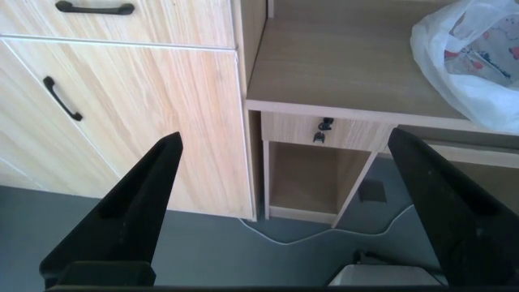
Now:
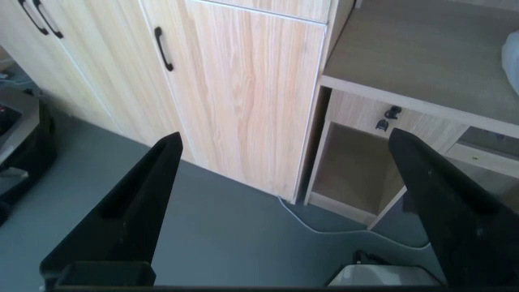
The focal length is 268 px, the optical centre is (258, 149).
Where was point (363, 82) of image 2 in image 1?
[289, 99]
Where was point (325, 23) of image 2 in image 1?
[234, 48]
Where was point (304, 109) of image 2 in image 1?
[238, 135]
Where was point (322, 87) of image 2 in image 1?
[250, 111]
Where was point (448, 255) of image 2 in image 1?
on the gripper
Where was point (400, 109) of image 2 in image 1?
[332, 120]
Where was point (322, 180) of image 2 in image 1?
[277, 194]
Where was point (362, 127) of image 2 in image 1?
[300, 141]
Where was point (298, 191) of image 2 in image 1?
[256, 208]
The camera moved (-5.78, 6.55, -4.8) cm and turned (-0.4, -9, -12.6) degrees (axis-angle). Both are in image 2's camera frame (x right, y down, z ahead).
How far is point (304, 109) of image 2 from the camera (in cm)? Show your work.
Same point in image 1: (238, 135)
Lens distortion: small
With the camera's turn undone = (238, 135) rotated by (0.4, 9, 12.6) degrees = (284, 134)
Parallax in y = 134 − 109 = 25 px
Pixels from centre = 134 − 149 = -15 px
Depth = (focal length × move down − pixels from centre × move ahead) / parallax = (268 × 6.55 − (-15) × (-4.8)) / 25 = (1755.4 − 72) / 25 = 1683.4 / 25 = 67.3 cm
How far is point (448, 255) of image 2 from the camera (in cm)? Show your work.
Same point in image 1: it moves with the camera, so can't triangulate
Depth by eye ≈ 9.1 cm
